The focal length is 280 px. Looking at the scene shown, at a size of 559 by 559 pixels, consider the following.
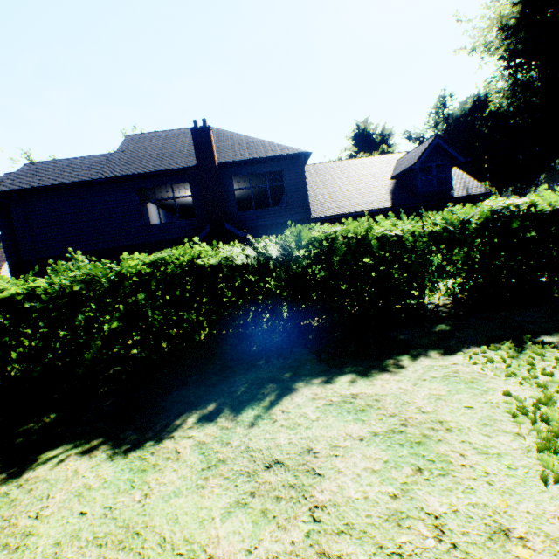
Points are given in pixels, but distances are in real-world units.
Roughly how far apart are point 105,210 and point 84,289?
1146 cm

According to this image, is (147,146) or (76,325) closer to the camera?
(76,325)

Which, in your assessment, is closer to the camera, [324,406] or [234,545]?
[234,545]

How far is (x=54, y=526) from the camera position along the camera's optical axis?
2.59m

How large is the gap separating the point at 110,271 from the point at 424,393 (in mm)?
5818

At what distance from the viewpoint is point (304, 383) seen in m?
4.08

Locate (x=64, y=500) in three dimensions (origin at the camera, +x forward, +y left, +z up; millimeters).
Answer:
(2863, 2206, -2268)

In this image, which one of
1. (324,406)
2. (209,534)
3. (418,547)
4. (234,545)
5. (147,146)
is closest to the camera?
(418,547)

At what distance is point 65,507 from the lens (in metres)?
2.78

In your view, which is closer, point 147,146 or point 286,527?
point 286,527

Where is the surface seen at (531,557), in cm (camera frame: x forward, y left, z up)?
(159, -143, -158)

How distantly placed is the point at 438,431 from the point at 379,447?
0.60m

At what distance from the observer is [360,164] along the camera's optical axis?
19719 millimetres

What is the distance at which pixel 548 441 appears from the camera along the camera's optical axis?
2.23 m

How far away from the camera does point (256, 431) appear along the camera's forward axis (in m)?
3.39

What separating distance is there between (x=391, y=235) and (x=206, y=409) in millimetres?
4737

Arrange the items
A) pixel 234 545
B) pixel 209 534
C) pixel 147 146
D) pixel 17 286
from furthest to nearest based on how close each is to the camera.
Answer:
pixel 147 146, pixel 17 286, pixel 209 534, pixel 234 545

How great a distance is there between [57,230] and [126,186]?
164 inches

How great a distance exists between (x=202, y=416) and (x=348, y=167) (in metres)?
19.3

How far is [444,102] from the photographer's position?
5228cm

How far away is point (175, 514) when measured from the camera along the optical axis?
254 centimetres

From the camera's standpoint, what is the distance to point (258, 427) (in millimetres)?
3455

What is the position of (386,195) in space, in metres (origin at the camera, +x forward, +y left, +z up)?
(16.45, -6.30, 4.96)
